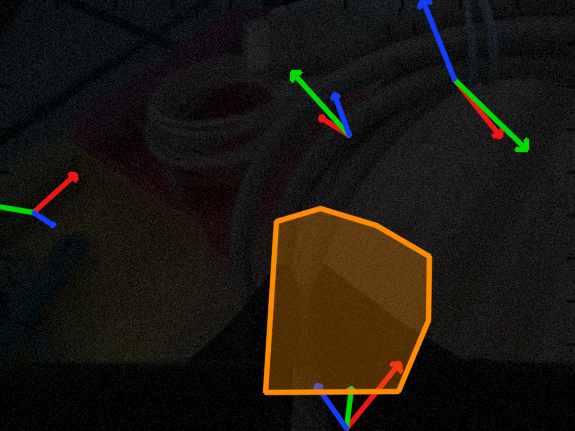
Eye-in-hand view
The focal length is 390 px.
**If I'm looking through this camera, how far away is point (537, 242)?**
13.4 inches

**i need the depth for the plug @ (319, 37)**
3.9 inches

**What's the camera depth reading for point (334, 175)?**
3.9 inches

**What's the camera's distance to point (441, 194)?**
14.7 inches

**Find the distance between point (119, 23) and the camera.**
85.8 inches

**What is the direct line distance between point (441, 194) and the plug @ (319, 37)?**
12.1 inches

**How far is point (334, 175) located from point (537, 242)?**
12.5 inches

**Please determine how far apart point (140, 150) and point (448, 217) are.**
12.2 inches

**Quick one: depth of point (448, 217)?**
14.0 inches

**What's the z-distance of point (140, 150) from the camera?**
15.8 inches

